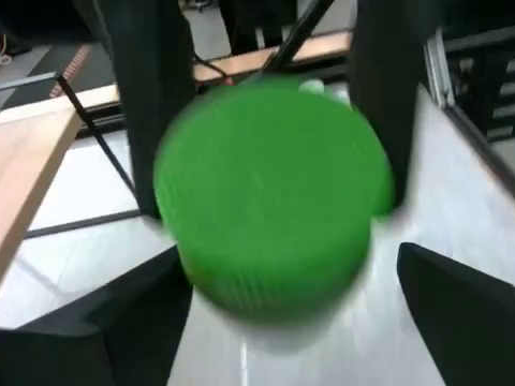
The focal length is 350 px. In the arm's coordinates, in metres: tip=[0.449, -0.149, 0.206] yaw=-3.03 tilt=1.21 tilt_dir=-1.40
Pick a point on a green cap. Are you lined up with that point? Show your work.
Green cap: at (273, 198)
Spot straight below the gripper: (299, 256)
Error right in the picture ≈ -0.002 m
Error up in the picture ≈ -0.024 m, ignoring height (the point only appears above the landing spot because of the viewpoint)
Picture right, in the arm's axes = (cos(yaw), sin(yaw)) = (cos(-3.03), sin(-3.03)) = (-0.994, -0.111)
Picture up, in the arm's axes = (-sin(yaw), cos(yaw)) = (0.111, -0.994)
Move = error right * picture right + error up * picture up = -0.002 * (-0.994, -0.111) + (-0.024) * (0.111, -0.994) = (-0.001, 0.024) m
Target = tip + move = (0.449, -0.149) + (-0.001, 0.024) = (0.448, -0.125) m
Distance to move = sqrt((-0.001)^2 + 0.024^2) = 0.024 m
Lined up (within 0.02 m)? 0.024 >= 0.02, so no
